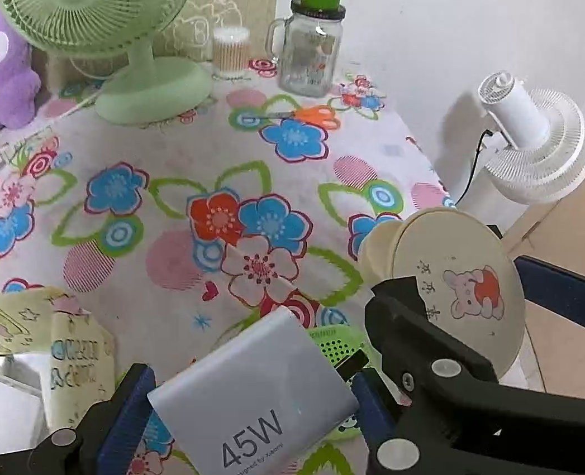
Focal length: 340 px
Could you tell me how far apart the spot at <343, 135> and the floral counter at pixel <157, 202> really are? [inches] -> Roughly 9.7 in
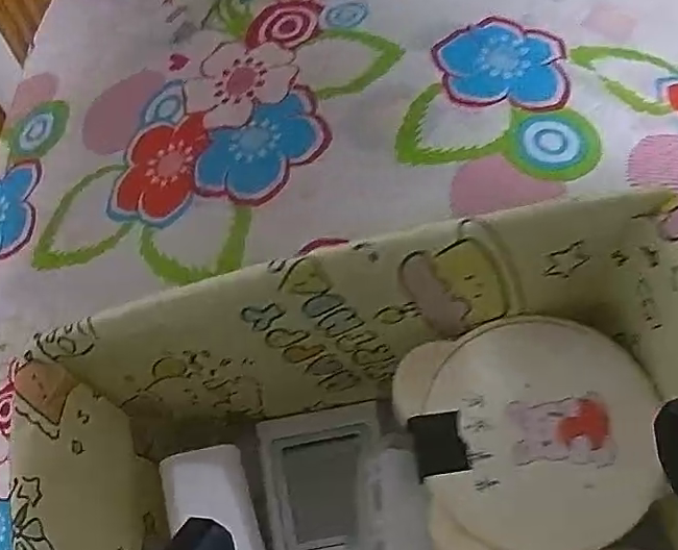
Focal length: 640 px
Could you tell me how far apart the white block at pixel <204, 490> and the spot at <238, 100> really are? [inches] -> Roughly 9.0 in
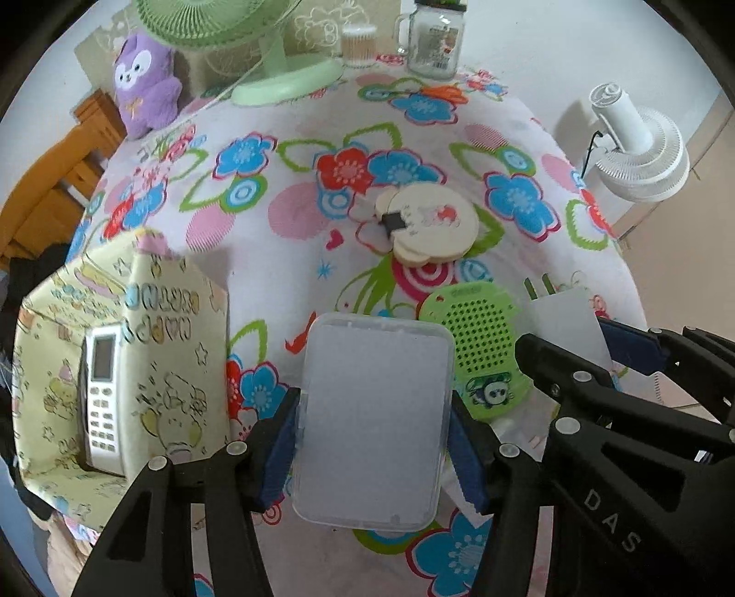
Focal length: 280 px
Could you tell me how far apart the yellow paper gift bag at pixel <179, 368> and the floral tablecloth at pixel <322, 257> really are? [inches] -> Roughly 4.9 in
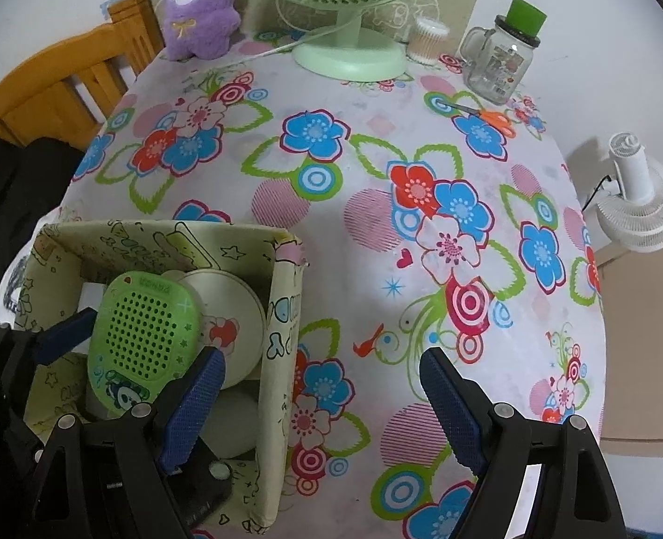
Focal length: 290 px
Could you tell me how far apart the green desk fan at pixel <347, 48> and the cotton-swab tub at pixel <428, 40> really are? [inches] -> Roughly 5.2 in
